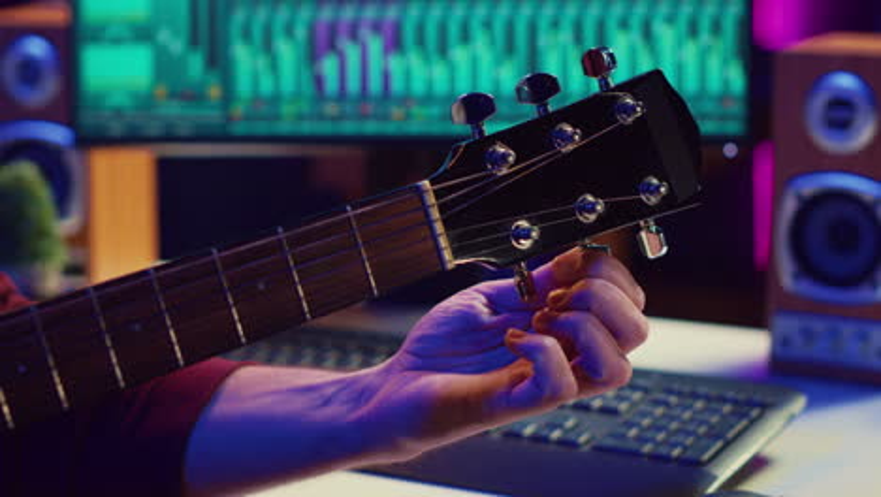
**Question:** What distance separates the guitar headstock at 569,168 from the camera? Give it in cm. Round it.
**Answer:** about 124 cm

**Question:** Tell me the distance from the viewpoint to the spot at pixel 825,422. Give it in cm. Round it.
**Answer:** about 151 cm

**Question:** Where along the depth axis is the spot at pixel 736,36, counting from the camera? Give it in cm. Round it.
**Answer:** about 179 cm

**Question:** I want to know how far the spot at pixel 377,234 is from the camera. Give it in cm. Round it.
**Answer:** about 125 cm

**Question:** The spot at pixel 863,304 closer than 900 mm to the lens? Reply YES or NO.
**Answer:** NO

